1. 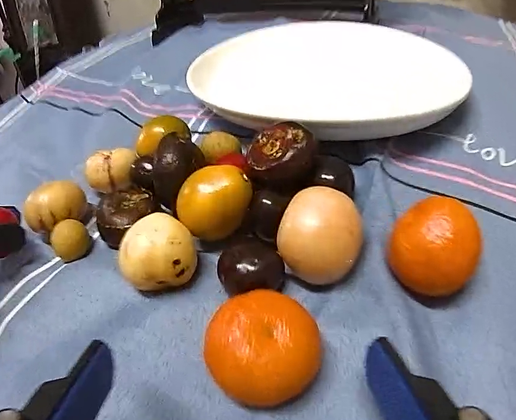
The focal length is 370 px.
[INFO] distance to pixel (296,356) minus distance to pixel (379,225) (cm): -7.0
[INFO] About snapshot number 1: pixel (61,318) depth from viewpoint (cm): 17.0
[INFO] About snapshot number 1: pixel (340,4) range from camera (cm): 47.6
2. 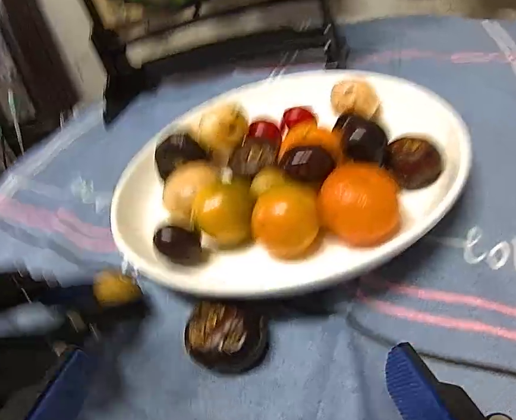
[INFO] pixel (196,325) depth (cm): 17.3
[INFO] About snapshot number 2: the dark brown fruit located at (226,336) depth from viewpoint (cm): 16.4
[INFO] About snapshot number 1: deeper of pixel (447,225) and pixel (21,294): pixel (21,294)
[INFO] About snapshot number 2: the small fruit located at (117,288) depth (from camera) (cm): 20.4
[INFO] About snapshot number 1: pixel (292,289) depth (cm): 17.1
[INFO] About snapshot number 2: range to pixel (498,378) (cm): 12.1
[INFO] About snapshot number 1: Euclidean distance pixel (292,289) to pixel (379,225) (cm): 6.0
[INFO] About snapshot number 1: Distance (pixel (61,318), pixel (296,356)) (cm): 13.1
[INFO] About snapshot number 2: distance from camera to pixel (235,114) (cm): 26.9
